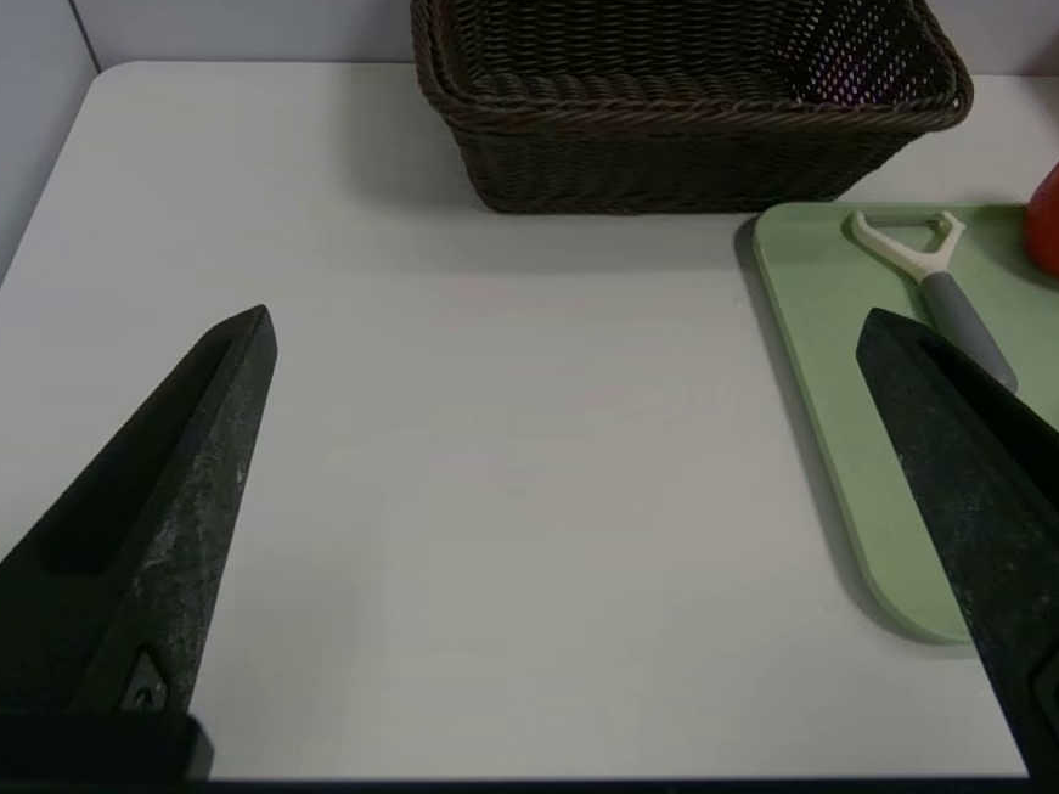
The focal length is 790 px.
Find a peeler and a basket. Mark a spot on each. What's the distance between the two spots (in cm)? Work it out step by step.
Peeler: at (925, 266), depth ≈ 45.2 cm
Basket: at (682, 66), depth ≈ 56.0 cm
Offset across the image ≈ 19.3 cm
Depth offset = 56.0 - 45.2 = 10.8 cm
Distance = √(offset across the image² + depth offset²) = √(19.3² + 10.8²) = 22.1 cm
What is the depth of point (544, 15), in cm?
52.7
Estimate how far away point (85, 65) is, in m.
0.551
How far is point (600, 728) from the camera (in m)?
0.312
